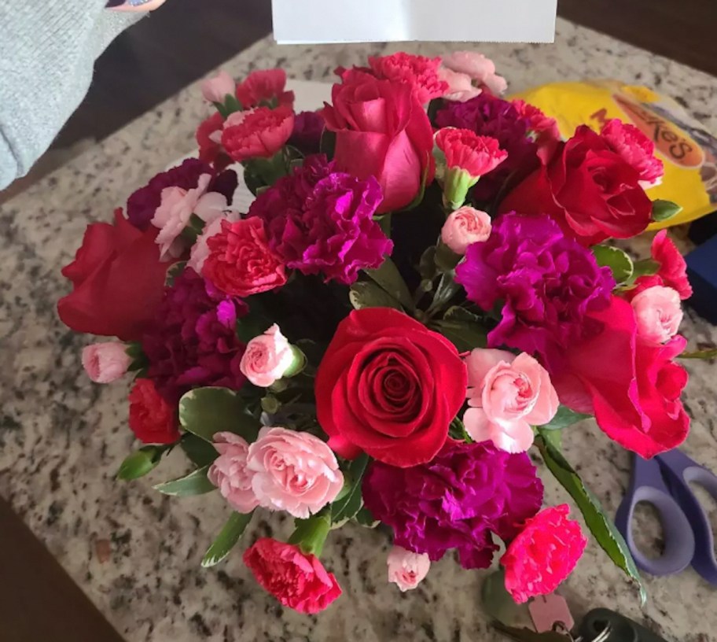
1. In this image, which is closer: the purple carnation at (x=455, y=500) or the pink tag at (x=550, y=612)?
the purple carnation
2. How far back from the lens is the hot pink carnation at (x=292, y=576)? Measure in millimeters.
464 millimeters
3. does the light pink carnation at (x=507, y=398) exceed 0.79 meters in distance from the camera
no
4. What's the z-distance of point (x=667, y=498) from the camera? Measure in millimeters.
619 millimeters
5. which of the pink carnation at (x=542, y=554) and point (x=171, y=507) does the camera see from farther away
point (x=171, y=507)
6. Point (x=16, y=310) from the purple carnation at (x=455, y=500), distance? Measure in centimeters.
38.7 centimeters
